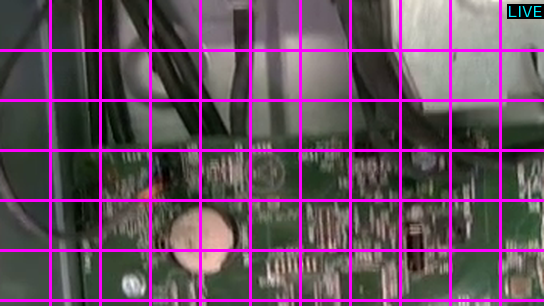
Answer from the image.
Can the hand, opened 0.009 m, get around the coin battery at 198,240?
no
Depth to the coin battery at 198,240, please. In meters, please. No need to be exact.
roughly 0.19 m
